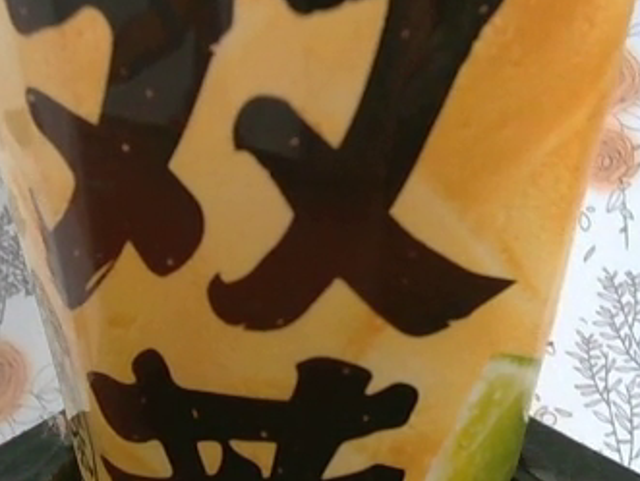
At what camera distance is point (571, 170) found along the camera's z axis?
6.3 cm

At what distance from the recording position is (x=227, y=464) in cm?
6.9

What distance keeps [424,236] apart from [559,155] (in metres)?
0.013

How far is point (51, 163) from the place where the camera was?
60 mm

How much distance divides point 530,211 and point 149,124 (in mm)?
31

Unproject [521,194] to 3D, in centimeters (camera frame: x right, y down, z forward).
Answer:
(1.6, -0.4, 6.2)

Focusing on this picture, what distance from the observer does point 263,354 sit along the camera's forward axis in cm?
6.4

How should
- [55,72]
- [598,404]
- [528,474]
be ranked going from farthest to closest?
[598,404] → [528,474] → [55,72]

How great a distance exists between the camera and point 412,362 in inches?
2.63

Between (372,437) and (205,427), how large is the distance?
0.60 inches

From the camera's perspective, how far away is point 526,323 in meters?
0.070

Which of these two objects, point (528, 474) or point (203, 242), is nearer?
point (203, 242)

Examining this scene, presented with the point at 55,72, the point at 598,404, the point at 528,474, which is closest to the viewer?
the point at 55,72

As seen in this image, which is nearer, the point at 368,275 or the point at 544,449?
the point at 368,275

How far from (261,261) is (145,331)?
1.3 centimetres

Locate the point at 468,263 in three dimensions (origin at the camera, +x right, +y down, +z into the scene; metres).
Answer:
(0.012, 0.002, 0.063)

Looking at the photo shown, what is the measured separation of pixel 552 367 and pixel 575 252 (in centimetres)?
5.3

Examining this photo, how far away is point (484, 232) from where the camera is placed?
0.204 feet

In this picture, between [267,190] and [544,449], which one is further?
[544,449]

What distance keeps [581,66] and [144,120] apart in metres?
0.033

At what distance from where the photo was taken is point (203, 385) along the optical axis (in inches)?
2.60

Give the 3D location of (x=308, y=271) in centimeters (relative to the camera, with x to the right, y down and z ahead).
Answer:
(-0.1, 0.3, 6.1)

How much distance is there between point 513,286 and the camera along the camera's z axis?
0.066 meters
